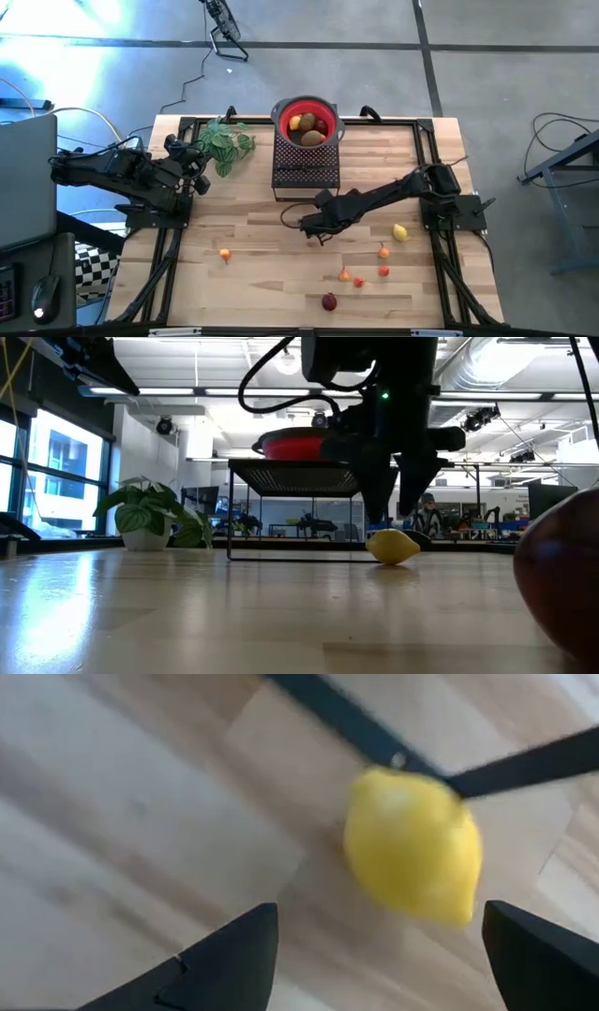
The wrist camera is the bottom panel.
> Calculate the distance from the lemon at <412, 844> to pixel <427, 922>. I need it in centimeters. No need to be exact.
About 5 centimeters.
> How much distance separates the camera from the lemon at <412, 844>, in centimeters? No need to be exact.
It's roughly 13 centimeters from the lens.
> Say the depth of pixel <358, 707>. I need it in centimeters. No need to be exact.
It's 16 centimeters away.
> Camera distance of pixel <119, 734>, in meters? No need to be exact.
Depth: 0.15 meters.
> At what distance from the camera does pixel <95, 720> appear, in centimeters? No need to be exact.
I'd estimate 15 centimeters.
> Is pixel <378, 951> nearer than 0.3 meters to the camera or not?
Yes
